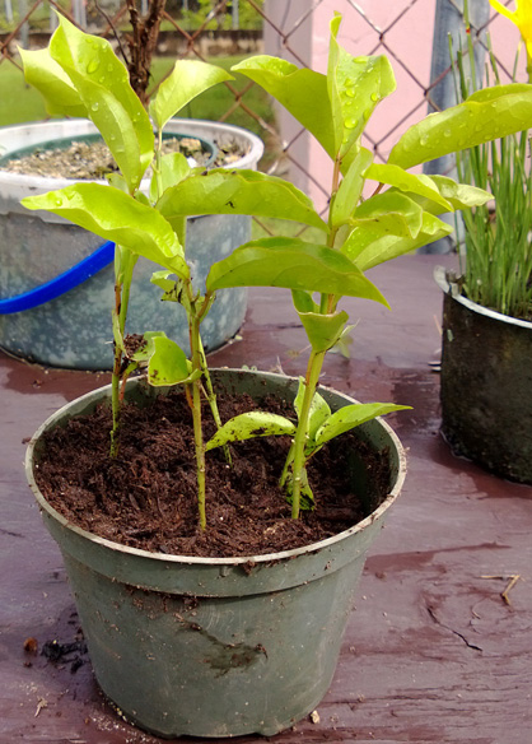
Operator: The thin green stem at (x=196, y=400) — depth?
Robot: Maybe 47.6 centimeters.
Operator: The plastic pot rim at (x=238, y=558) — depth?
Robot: Maybe 45.4 centimeters.
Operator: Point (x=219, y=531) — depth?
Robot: Maybe 49.7 centimeters.
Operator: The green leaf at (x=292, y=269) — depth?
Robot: Maybe 42.0 centimeters.
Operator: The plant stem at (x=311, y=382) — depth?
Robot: Maybe 48.4 centimeters.
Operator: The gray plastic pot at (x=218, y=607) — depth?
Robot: Maybe 46.9 centimeters.
